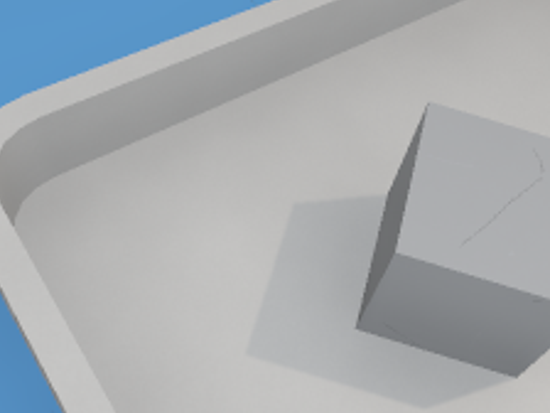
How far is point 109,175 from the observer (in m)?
0.188

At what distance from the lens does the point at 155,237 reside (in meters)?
0.181

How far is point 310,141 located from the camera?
0.200 meters

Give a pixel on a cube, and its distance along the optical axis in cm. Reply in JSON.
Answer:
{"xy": [484, 242], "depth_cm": 14.5}

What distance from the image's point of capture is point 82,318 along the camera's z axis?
0.169m

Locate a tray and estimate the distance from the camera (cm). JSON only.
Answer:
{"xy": [278, 202], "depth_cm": 19.0}
